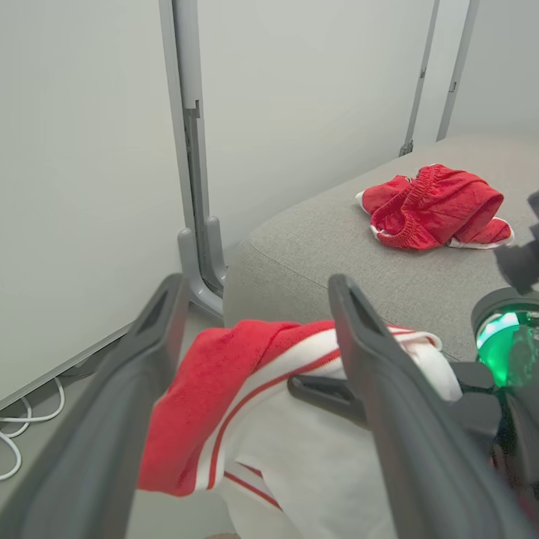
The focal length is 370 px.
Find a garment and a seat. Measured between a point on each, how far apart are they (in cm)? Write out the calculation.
Garment: pixel (431, 210), depth ≈ 47.7 cm
Seat: pixel (424, 287), depth ≈ 44.3 cm
Gap across the image ≈ 10.1 cm
Depth gap = 47.7 - 44.3 = 3.4 cm
Distance = √(gap across the image² + depth gap²) = √(10.1² + 3.4²) = 10.7 cm
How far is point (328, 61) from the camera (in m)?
0.959
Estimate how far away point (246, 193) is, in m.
0.921
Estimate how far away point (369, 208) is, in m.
0.561
